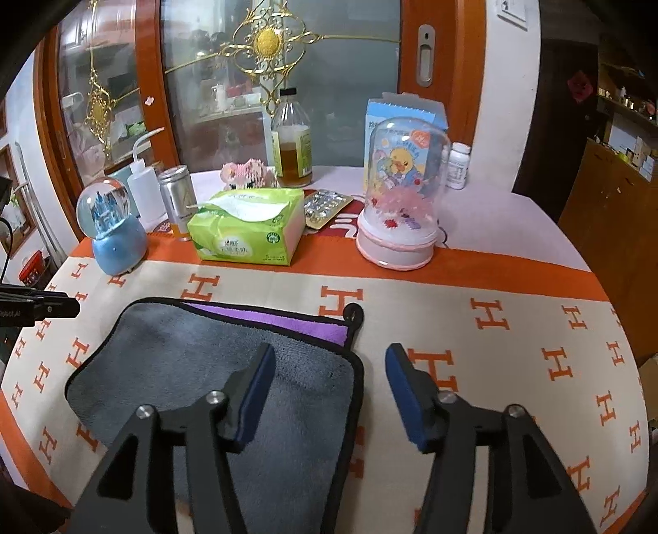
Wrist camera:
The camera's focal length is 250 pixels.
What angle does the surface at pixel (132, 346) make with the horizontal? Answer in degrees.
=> 3
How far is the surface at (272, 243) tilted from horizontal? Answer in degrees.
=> 87
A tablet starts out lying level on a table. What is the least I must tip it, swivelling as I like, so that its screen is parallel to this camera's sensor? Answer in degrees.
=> 47
